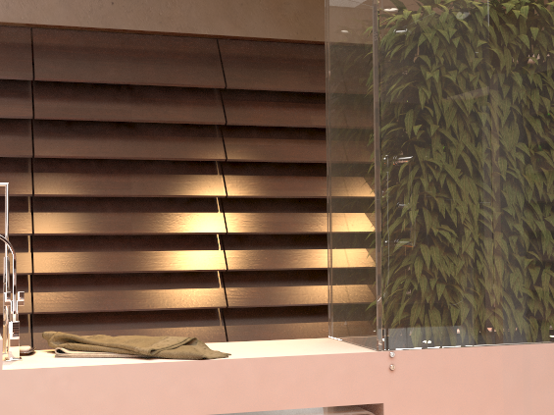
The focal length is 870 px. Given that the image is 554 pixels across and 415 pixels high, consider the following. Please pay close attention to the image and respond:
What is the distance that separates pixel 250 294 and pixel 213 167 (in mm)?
693

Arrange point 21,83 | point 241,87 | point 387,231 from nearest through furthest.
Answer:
point 387,231
point 21,83
point 241,87

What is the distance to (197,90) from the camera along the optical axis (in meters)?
4.54

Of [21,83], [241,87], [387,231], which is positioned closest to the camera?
[387,231]

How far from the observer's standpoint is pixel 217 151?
449 centimetres

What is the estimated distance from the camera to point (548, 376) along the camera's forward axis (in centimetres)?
279

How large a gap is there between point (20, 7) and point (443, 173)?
2.51 m

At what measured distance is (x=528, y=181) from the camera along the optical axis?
278 cm

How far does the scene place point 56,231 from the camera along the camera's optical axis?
13.7 feet

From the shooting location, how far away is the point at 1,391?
2.21 meters

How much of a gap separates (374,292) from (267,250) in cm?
203

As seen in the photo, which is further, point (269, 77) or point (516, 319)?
point (269, 77)

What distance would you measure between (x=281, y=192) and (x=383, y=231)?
2.02 meters

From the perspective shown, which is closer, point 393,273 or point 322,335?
point 393,273

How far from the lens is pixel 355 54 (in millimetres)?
2723

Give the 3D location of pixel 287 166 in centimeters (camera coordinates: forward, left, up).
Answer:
(471, -6, 22)

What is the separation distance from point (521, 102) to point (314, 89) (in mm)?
1991

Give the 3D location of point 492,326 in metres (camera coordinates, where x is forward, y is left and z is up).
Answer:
(2.72, -0.66, -0.36)

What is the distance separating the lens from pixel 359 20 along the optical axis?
2.70 metres

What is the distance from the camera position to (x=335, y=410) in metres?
2.59

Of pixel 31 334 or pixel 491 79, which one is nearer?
pixel 491 79

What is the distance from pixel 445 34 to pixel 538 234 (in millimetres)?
690

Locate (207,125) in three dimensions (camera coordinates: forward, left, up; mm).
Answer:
(4567, 368, 435)
